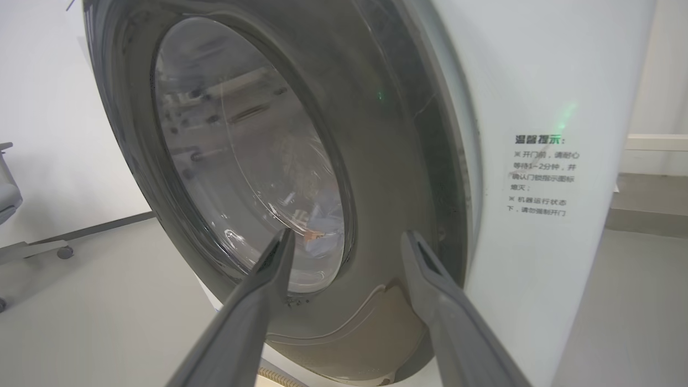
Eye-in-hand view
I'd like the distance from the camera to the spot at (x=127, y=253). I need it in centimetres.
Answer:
Around 115.4 cm
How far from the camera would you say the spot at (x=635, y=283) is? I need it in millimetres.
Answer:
Around 563 mm
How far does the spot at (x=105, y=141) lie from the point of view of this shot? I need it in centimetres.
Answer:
Around 125.3 cm
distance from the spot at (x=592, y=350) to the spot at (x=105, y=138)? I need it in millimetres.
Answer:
Around 1852 mm
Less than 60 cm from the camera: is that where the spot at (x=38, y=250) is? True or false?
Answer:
False
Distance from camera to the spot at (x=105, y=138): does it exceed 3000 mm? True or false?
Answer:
False
